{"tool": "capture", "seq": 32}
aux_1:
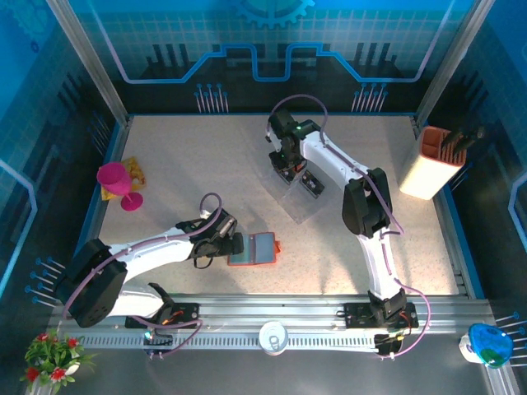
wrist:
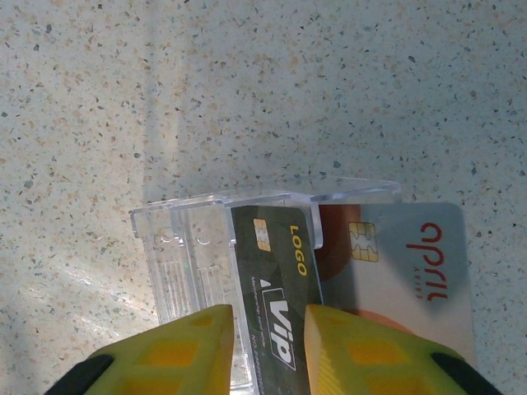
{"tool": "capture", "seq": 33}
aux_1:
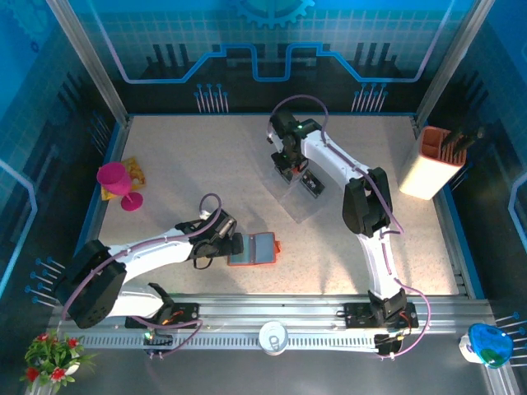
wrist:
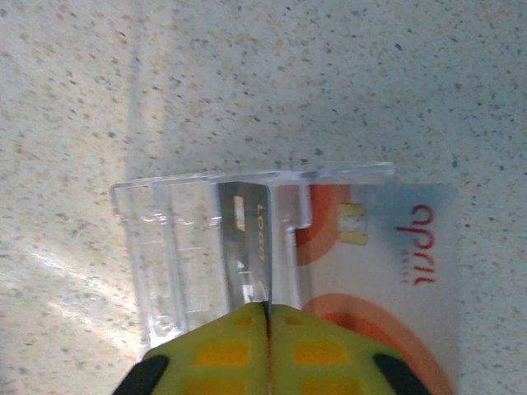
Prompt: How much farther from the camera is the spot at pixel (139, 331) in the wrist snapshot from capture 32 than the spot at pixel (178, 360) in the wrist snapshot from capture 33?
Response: 12.4 centimeters

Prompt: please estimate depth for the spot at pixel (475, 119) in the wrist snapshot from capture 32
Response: approximately 17.8 centimeters

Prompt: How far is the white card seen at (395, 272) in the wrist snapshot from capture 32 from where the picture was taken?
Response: approximately 8.2 centimeters

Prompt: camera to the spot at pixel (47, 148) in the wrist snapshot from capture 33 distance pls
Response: approximately 16.8 centimeters

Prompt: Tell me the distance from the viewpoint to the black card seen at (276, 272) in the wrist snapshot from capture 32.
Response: approximately 10.6 centimeters

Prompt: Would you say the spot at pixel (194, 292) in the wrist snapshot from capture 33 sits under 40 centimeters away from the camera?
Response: yes

